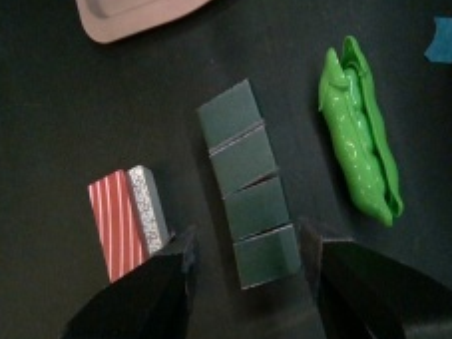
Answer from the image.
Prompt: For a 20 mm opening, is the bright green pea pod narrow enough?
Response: No

